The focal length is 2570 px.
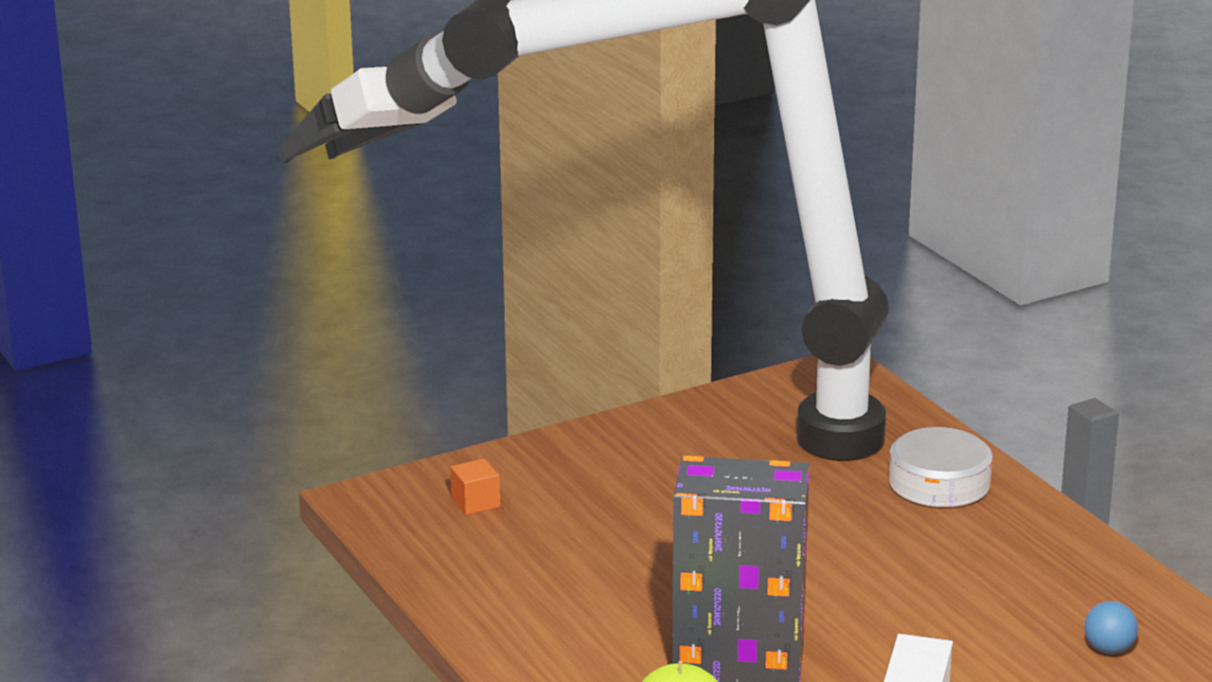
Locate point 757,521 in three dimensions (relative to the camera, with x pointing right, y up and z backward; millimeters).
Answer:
(109, -129, -1841)

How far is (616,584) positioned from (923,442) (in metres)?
0.309

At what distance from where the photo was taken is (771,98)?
5.127 metres

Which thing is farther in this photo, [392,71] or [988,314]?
[988,314]

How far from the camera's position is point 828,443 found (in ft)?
7.213

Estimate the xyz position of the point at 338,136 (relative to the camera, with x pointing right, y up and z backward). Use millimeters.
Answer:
(-233, 177, -2233)

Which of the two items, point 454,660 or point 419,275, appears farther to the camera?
point 419,275

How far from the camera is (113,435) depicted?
12.796ft

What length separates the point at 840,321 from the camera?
7.058 ft

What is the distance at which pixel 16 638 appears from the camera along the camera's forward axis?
11.164 feet

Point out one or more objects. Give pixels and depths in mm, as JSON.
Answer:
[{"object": "block", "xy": [474, 486], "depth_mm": 2123}, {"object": "can", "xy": [940, 467], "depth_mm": 2127}]

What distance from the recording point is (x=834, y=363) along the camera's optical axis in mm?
2171

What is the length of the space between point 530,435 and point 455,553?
205mm

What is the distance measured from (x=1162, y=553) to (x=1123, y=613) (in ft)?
5.572

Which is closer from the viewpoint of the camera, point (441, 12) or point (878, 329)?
point (878, 329)

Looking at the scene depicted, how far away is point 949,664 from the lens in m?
1.869

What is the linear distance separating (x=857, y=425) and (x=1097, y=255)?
2.216 m

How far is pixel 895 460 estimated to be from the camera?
214.4cm
